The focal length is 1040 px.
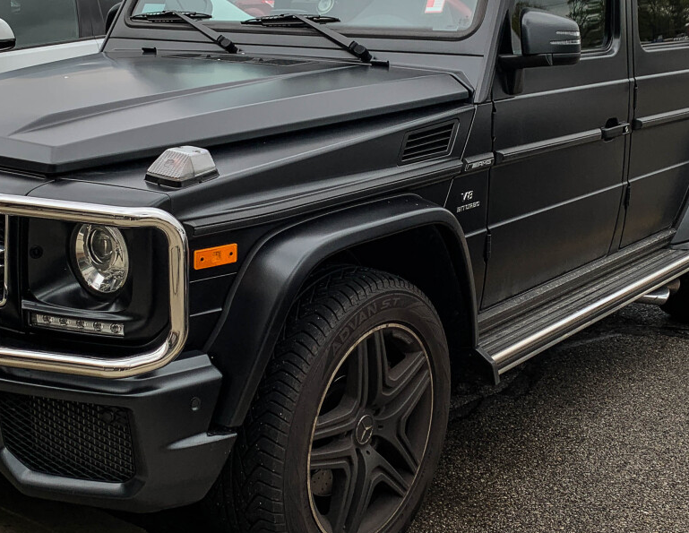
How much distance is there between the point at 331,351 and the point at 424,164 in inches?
29.2

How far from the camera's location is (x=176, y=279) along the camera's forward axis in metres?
2.35

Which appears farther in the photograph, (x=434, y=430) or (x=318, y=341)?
(x=434, y=430)

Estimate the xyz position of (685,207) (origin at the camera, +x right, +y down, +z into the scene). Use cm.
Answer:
(160, -28, 504)

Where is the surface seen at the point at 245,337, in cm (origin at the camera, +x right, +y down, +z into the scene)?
(-24, 17, 251)

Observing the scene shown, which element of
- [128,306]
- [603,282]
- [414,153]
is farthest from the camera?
[603,282]

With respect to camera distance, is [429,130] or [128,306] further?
[429,130]

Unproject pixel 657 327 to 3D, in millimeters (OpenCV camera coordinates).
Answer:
(1601, 308, 5520)

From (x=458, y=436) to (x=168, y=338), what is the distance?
6.35ft

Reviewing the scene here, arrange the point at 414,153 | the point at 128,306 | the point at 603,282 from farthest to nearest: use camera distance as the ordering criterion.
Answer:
1. the point at 603,282
2. the point at 414,153
3. the point at 128,306

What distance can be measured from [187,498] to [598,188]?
7.54 feet

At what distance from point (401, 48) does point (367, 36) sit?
15 cm

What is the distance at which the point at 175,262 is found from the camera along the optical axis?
2.34 meters

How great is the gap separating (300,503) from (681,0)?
316 centimetres

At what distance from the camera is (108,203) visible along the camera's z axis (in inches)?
92.8

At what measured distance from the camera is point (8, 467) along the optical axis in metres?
2.52

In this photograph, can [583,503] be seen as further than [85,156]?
Yes

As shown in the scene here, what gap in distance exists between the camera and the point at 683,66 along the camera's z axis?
186 inches

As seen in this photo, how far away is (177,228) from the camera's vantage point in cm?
232

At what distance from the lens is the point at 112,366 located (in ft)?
7.69

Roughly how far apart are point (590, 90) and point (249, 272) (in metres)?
1.98

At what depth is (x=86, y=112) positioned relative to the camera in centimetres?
281

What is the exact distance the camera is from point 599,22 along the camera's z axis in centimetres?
413
